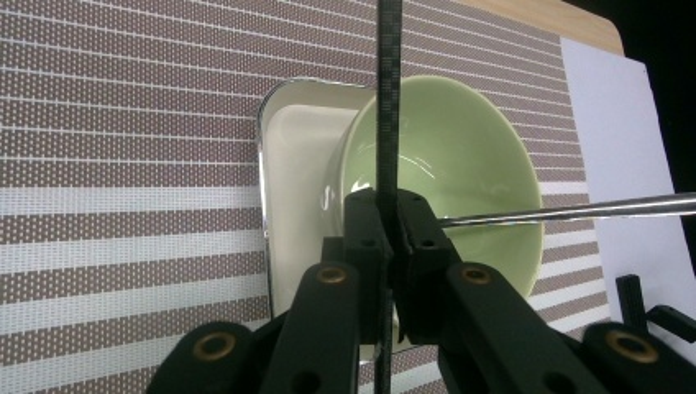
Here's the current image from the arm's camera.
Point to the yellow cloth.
I can't answer that: there isn't a yellow cloth in the photo.
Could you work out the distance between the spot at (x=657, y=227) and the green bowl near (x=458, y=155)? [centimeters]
~33.4 centimeters
